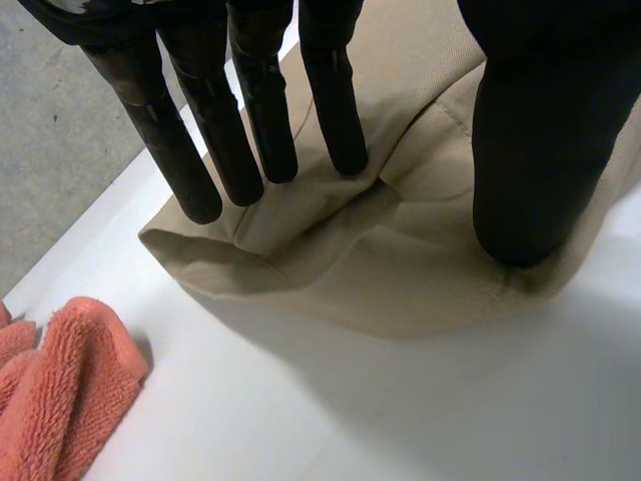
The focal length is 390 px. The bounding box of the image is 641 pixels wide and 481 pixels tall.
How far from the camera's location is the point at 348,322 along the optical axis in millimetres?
131

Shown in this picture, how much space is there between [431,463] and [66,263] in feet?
1.44

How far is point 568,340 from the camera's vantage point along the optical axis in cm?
9.2

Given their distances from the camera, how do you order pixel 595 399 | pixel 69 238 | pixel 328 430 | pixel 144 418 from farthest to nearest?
pixel 69 238
pixel 144 418
pixel 328 430
pixel 595 399

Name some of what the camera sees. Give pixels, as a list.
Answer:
- khaki cloth (400,261)

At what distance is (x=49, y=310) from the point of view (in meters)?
0.34

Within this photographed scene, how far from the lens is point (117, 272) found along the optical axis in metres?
0.29

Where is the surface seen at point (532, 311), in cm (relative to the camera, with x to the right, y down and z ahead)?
(5.6, 1.8, 10.4)

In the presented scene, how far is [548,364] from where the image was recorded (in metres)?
0.09

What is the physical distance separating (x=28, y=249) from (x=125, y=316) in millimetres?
387

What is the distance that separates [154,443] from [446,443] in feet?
0.37

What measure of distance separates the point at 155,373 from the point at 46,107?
468 mm

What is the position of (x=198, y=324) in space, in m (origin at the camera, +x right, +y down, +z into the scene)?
(-0.057, 0.038, 0.183)

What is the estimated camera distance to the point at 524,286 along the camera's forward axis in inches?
4.23

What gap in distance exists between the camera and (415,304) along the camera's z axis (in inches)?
4.78

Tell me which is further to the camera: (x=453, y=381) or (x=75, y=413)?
(x=75, y=413)

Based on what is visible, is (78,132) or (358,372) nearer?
(358,372)

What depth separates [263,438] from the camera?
12.2 cm
